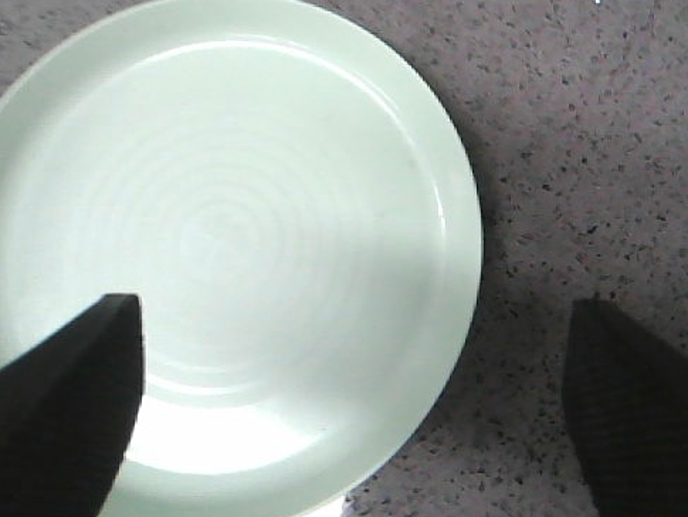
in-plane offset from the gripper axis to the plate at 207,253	left 5.7 cm and down 5.3 cm
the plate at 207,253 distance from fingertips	15.4 cm
